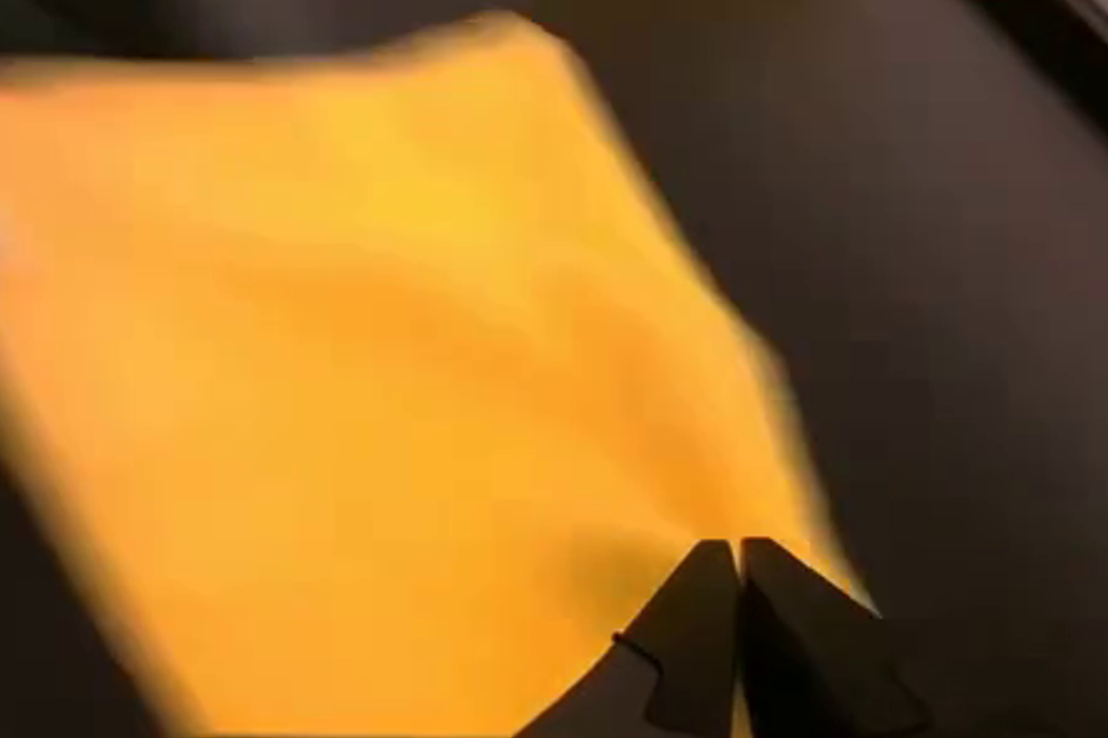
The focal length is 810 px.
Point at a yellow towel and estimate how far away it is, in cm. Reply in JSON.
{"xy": [354, 378], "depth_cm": 21.1}
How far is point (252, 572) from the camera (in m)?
0.18
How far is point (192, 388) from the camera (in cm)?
20.2
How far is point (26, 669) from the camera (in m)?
0.17
